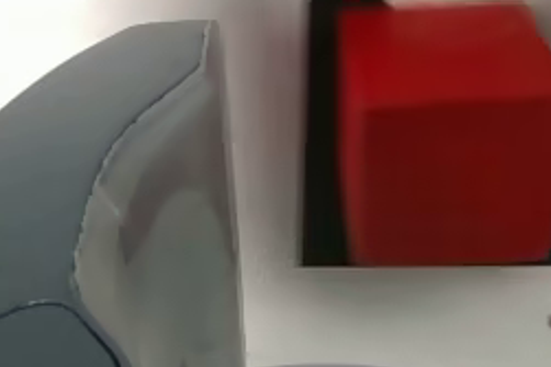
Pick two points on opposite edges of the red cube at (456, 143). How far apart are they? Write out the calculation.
True size ≈ 5.5 cm
Endpoints: (456, 5), (456, 264)
Size in pixels = 264 - 5 = 259 px
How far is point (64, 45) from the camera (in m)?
0.197
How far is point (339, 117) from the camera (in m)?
0.203
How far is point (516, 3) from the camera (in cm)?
18.6
